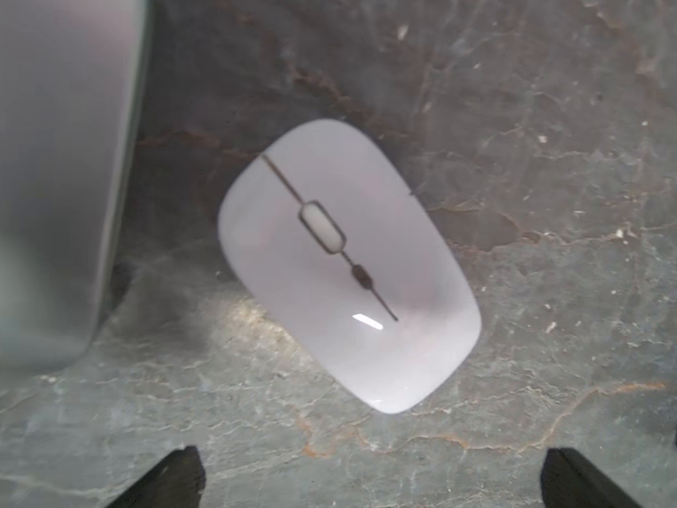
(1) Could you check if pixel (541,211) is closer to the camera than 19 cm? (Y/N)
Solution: Y
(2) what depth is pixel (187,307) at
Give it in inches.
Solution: Maybe 4.9 in.
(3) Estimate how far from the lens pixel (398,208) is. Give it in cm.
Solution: 11.1 cm.
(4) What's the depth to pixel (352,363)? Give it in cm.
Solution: Estimated at 12.2 cm.
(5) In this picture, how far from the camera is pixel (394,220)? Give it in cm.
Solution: That's 11.1 cm.
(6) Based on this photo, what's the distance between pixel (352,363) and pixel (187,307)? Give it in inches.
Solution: About 2.3 in, straight-line.
